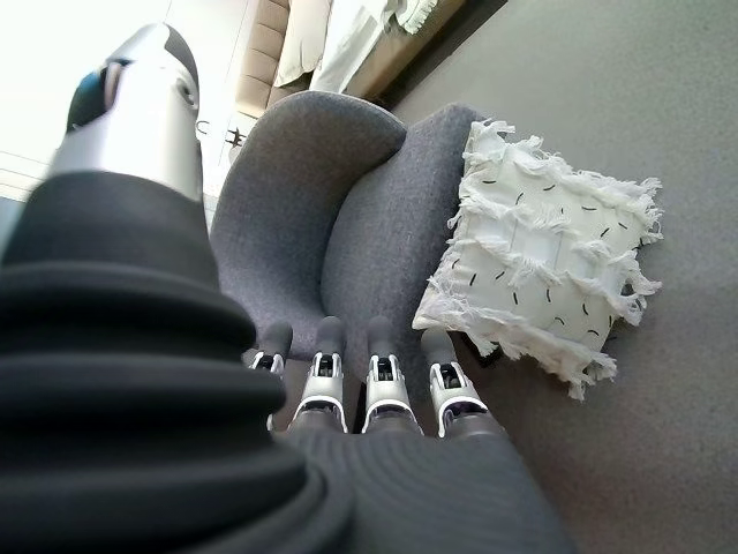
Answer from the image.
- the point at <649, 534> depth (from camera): 0.550 m
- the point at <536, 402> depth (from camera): 0.786 m
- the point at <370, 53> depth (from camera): 1.742 m
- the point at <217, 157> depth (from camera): 2.039 m
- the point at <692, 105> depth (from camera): 0.616 m
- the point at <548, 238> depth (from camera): 0.564 m
